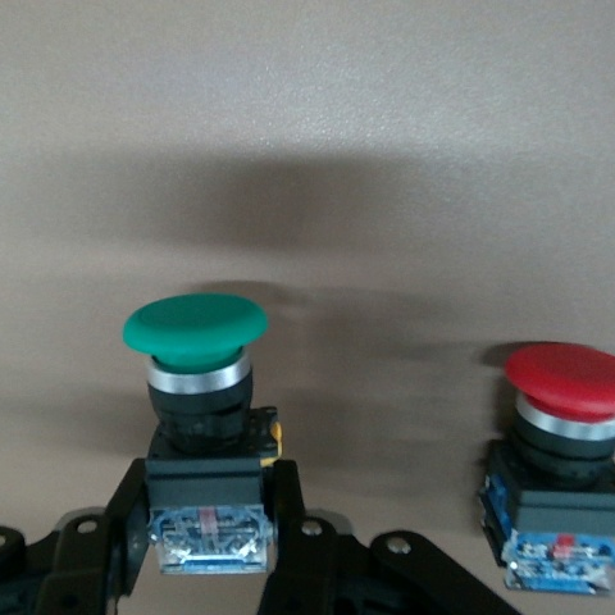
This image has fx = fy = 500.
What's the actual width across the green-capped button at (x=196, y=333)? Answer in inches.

approx. 1.5 in

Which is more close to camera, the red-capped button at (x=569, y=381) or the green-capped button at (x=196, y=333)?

the green-capped button

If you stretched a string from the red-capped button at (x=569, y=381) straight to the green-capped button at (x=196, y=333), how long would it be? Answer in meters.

approx. 0.113 m

